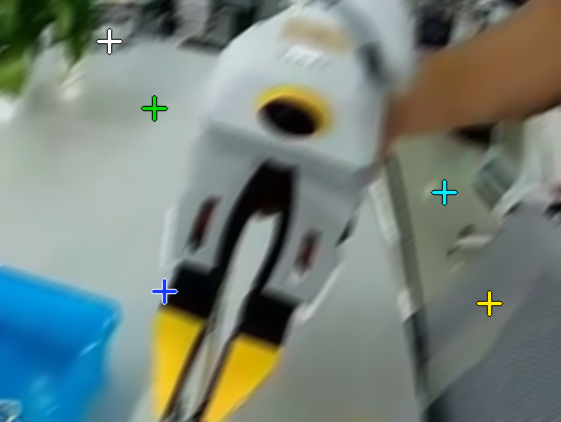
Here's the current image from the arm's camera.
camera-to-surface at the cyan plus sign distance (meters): 2.99
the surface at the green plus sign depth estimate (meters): 0.76
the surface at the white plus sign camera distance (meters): 1.21
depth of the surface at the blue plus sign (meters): 0.33
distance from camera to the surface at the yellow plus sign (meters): 0.32
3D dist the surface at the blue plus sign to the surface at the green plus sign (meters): 0.52
